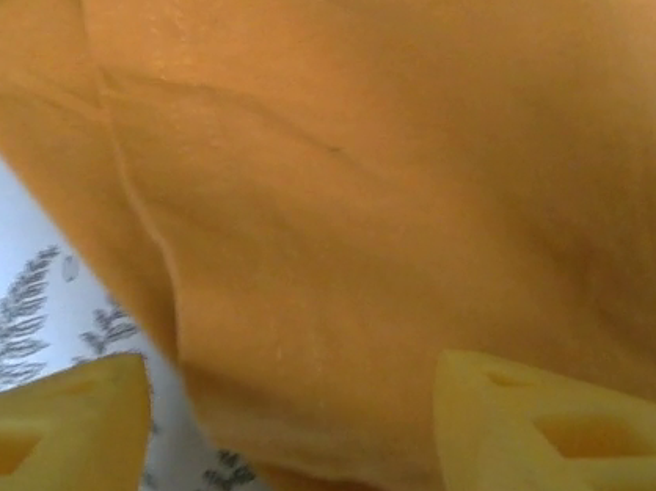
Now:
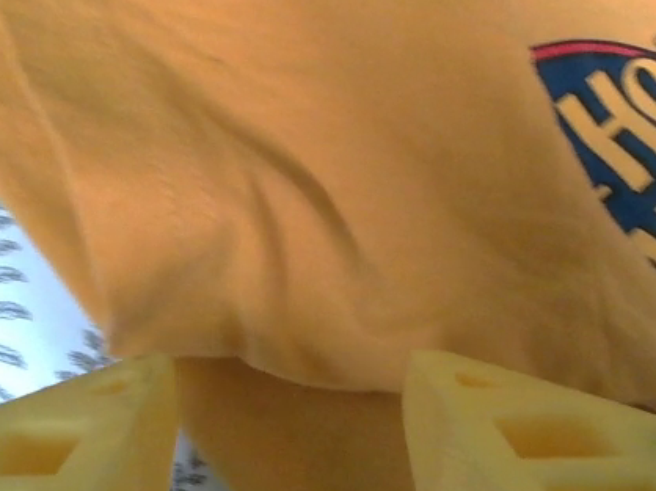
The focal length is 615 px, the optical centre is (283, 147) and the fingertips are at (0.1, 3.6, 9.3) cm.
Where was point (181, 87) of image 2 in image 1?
[296, 182]
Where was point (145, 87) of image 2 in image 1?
[264, 186]
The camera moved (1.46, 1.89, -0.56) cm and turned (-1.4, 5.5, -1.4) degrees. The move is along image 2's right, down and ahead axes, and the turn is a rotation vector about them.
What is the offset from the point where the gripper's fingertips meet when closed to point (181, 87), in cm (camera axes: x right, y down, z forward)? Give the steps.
Match in image 1: (296, 182)
Lens distortion: small
Without the rotation = (296, 182) rotated by (1.4, -5.5, 1.4) degrees = (236, 167)
Shift in y = 167 - 87 = 80 px
Pixels from centre = 167 - 147 = 20 px
Depth = (focal length * move down - pixels from centre * move ahead) / shift = (615 * 1.89 - 20 * (-0.56)) / 80 = (1162.35 - (-11.2)) / 80 = 1173.55 / 80 = 14.7 cm
Right of the camera = (x - centre x) * depth / focal length = (181 - 283) * 14.7 / 615 = -2.4 cm
Down from the camera = (y - centre y) * depth / focal length = (87 - 147) * 14.7 / 615 = -1.4 cm
From the fingertips = (right, down, depth) - fingertips = (-2.4, -1.4, 14.7) - (0.1, 3.6, 9.3) = (-2.5, -5.0, 5.4) cm
If I closed now, would that point be between the fingertips? no
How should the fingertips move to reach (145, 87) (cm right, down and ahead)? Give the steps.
Match in image 1: (264, 186)
Lens distortion: small
Without the rotation = (264, 186) rotated by (1.4, -5.5, 1.4) degrees = (204, 170)
Shift in y = 170 - 87 = 83 px
Pixels from centre = 170 - 147 = 23 px
Depth = (focal length * move down - pixels from centre * move ahead) / shift = (615 * 1.89 - 23 * (-0.56)) / 83 = (1162.35 - (-12.88)) / 83 = 1175.23 / 83 = 14.2 cm
Right of the camera = (x - centre x) * depth / focal length = (145 - 283) * 14.2 / 615 = -3.2 cm
Down from the camera = (y - centre y) * depth / focal length = (87 - 147) * 14.2 / 615 = -1.4 cm
From the fingertips = (right, down, depth) - fingertips = (-3.2, -1.4, 14.2) - (0.1, 3.6, 9.3) = (-3.3, -5.0, 4.9) cm
If I closed now, would that point be between the fingertips? no
